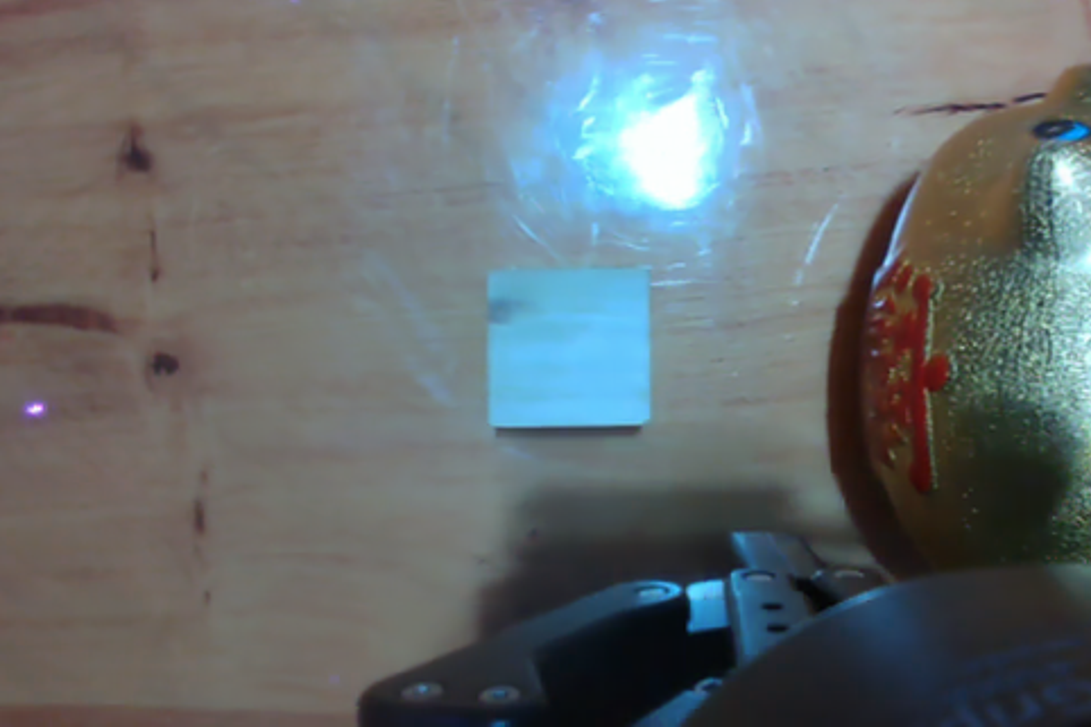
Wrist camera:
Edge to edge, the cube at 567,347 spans 2.0 in.
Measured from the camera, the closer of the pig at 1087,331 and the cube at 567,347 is the pig.
